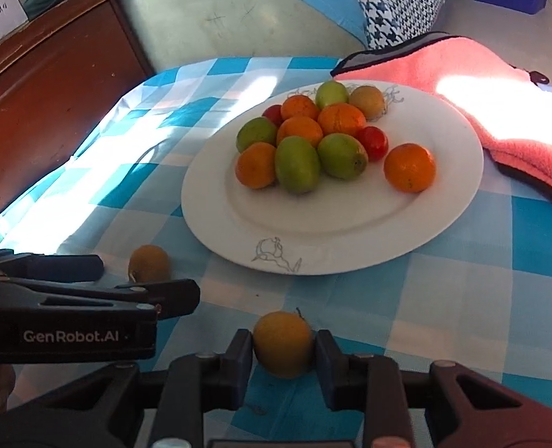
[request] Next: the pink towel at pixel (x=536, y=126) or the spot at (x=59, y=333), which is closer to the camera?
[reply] spot at (x=59, y=333)
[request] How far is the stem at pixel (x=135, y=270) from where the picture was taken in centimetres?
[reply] 21.2
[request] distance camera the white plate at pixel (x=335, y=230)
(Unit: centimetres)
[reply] 20.6
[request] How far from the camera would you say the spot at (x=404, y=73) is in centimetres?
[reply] 30.0
